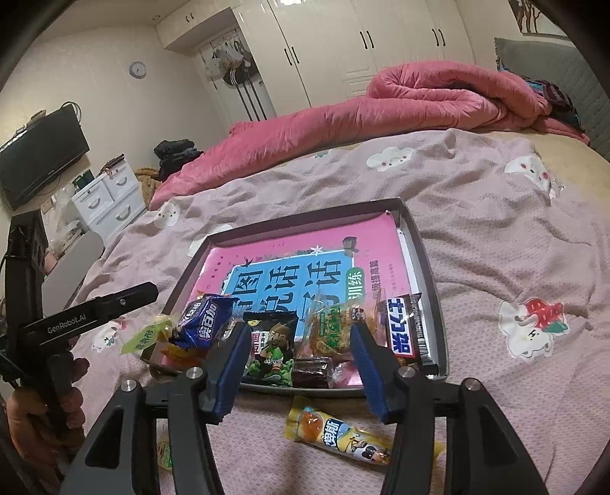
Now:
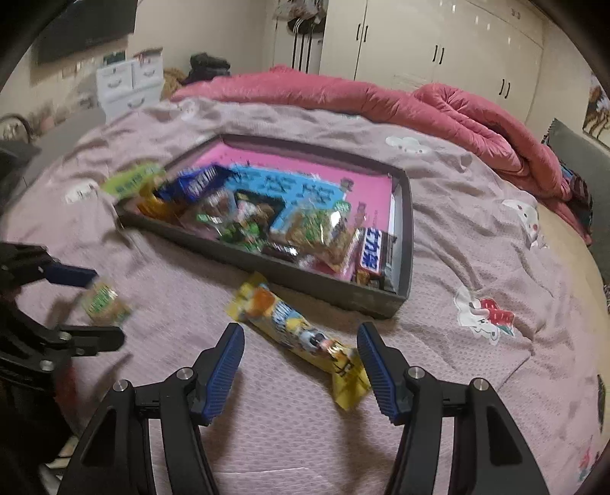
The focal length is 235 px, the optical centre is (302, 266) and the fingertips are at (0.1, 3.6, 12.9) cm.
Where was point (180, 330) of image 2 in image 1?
[249, 464]
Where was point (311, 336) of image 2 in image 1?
[363, 451]
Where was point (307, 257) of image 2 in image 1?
[338, 366]
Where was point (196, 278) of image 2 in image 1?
[246, 413]
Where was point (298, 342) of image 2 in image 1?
[353, 456]
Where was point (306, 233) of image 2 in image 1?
[328, 341]
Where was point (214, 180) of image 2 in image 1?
[218, 314]
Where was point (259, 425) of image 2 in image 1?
out of view
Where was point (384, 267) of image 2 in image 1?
[417, 344]
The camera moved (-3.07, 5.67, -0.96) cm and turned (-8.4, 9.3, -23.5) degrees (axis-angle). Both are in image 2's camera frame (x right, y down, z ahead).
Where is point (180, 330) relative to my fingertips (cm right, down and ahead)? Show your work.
In image 1: (249, 464)
Lens distortion: too large to triangulate
Depth ≈ 15.0 cm
Right of the camera ≈ -8.9 cm
Down from the camera ≈ 4.7 cm
Offset = (right, down, depth) − fingertips = (-8.9, 4.7, 15.0) − (0.1, 3.6, 12.9) = (-9.0, 1.1, 2.1) cm
Between the fingers? no
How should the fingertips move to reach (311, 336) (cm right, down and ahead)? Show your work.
In image 1: (363, 451)
Lens distortion: too large to triangulate
Depth ≈ 13.2 cm
Right of the camera ≈ 0.5 cm
Down from the camera ≈ 4.1 cm
Offset = (right, down, depth) − fingertips = (0.5, 4.1, 13.2) − (0.1, 3.6, 12.9) = (0.4, 0.5, 0.3) cm
Between the fingers? yes
